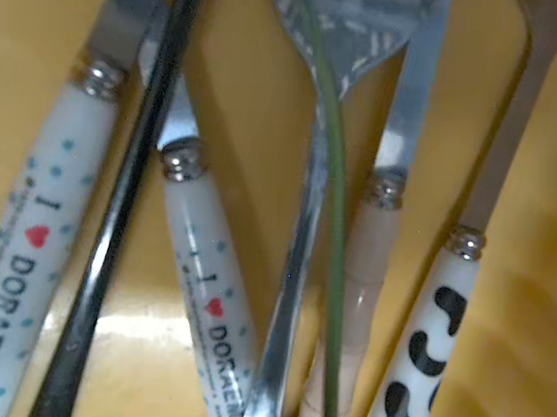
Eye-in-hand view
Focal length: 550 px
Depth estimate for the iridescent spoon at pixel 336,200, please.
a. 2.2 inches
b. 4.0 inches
b.
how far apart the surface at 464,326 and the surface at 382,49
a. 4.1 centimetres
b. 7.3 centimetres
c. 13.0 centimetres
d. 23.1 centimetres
b.
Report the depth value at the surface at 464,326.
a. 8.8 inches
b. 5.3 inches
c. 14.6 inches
b.
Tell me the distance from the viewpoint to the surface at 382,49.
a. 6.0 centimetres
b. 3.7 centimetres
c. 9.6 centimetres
c.
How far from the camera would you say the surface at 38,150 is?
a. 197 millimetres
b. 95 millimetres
b.
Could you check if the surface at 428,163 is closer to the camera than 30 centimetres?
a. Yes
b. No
a.
